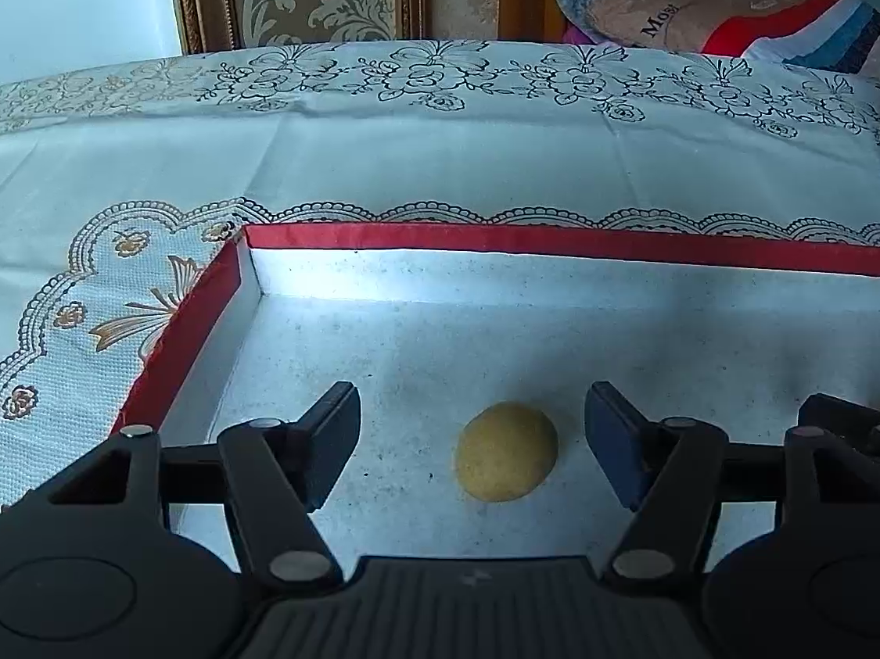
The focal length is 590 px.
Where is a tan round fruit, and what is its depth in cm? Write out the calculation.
Location: (508, 448)
Endpoints: (471, 419), (538, 486)
Size in pixels = sqrt((538 - 471)**2 + (486 - 419)**2) = 95 px
True size ~ 2.7 cm
Depth = focal length * true size / size in pixels = 590 * 2.7 / 95 = 16.8 cm
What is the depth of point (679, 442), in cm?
9.2
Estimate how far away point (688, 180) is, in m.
0.314
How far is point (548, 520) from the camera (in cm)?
16.1
